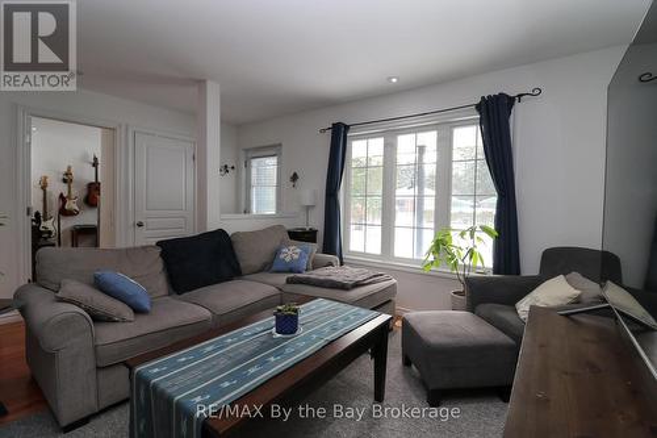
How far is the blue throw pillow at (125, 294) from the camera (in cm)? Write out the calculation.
Opposite edges: (94, 273), (151, 309)
Real size ≈ 42.6 cm
Size in pixels = √((151 − 94)² + (309 − 273)²) = 67 px
Focal length ≈ 320 px
Distance from the camera = focal length × real size / size in pixels = 320 × 42.6 / 67 = 203.5 cm
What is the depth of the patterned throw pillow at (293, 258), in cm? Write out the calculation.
Opposite edges: (273, 260), (310, 260)
Real size ≈ 38.7 cm
Size in pixels = 310 − 273 = 37 px
Distance from the camera = focal length × real size / size in pixels = 320 × 38.7 / 37 = 334.7 cm
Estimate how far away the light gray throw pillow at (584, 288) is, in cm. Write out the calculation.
Opposite edges: (575, 271), (592, 301)
Real size ≈ 22.8 cm
Size in pixels = √((592 − 575)² + (301 − 271)²) = 34 px
Distance from the camera = focal length × real size / size in pixels = 320 × 22.8 / 34 = 214.6 cm
